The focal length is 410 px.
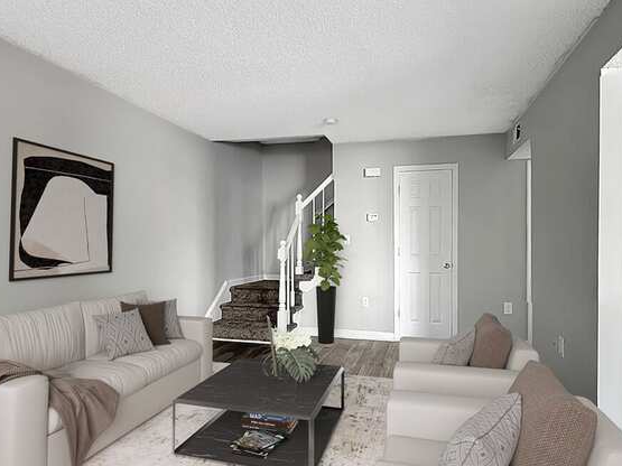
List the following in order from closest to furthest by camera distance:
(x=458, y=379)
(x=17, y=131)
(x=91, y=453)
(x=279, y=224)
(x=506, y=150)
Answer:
(x=458, y=379)
(x=91, y=453)
(x=17, y=131)
(x=506, y=150)
(x=279, y=224)

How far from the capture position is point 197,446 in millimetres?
2301

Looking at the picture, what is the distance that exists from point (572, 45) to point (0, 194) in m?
3.89

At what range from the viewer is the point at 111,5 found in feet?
7.44

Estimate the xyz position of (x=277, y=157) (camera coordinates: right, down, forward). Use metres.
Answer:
(-0.56, -1.27, 6.91)

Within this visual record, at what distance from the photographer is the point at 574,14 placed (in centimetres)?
231

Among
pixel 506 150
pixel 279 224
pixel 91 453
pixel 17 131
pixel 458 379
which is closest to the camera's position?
pixel 458 379

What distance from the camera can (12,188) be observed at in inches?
112

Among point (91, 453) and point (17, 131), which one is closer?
point (91, 453)

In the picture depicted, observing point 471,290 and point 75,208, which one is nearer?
point 75,208

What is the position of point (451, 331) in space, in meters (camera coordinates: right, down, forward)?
(1.73, 1.21, 5.05)

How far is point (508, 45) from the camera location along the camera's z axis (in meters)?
2.70

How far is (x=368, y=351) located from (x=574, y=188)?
280 cm

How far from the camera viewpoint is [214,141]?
18.3ft

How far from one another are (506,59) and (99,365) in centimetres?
346

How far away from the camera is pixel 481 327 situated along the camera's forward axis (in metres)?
2.31

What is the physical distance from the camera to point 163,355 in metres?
3.00

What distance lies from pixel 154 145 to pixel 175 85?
1.07m

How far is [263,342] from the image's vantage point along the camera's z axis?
4.99 m

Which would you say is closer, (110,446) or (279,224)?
(110,446)

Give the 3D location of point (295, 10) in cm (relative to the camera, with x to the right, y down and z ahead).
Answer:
(-9, -124, 230)

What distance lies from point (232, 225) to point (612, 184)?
4.76 m

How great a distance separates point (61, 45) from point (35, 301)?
1796 millimetres
